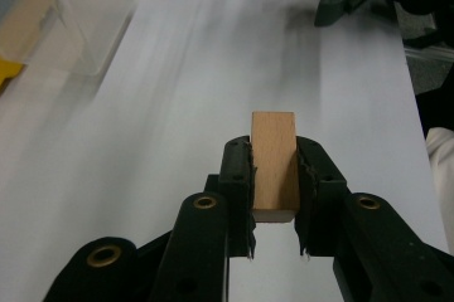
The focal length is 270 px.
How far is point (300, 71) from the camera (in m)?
0.269
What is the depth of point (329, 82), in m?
0.267
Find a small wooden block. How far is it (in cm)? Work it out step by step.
Pixel: (276, 198)
Opposite edges: (257, 167), (297, 166)
Apparent size = √((297 - 257)² + (167 - 166)²) = 40 px
Actual size ≈ 1.3 cm
Depth = focal length × actual size / apparent size = 270 × 1.3 / 40 = 8.8 cm
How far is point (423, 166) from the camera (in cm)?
23.5
